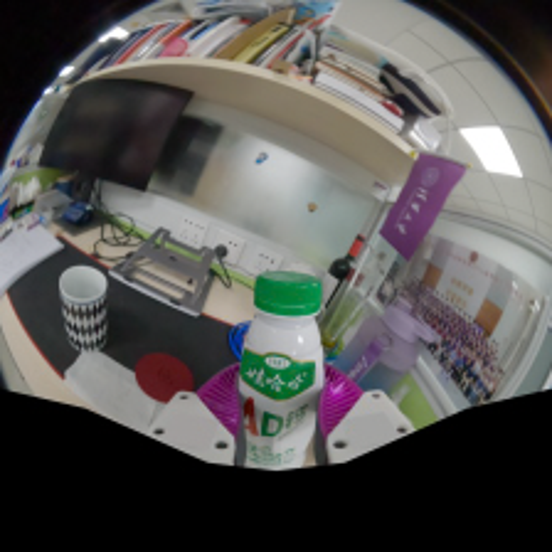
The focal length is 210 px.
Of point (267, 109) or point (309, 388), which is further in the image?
point (267, 109)

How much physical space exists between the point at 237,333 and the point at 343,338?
21.6 centimetres

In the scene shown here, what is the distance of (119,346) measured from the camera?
0.809 ft

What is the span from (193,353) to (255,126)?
1.926 feet

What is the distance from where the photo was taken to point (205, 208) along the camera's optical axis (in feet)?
1.95

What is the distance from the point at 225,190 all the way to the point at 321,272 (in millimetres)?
380

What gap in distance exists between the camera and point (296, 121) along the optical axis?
0.44 metres

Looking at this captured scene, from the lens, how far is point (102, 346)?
22.0 centimetres

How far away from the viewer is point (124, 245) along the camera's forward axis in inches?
19.42

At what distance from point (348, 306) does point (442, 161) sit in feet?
1.27

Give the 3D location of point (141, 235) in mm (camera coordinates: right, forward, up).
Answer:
(-427, 572, 124)

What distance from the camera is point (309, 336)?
102 mm

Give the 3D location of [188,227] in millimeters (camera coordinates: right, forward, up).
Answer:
(-258, 578, 136)

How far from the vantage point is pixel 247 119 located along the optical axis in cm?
49.3

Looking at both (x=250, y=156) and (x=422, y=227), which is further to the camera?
(x=250, y=156)

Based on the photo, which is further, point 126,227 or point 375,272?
point 126,227

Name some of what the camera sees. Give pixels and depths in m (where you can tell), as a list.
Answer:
- cup [85, 301]
- bottle [282, 370]: 0.095 m

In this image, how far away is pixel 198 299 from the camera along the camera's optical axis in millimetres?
460
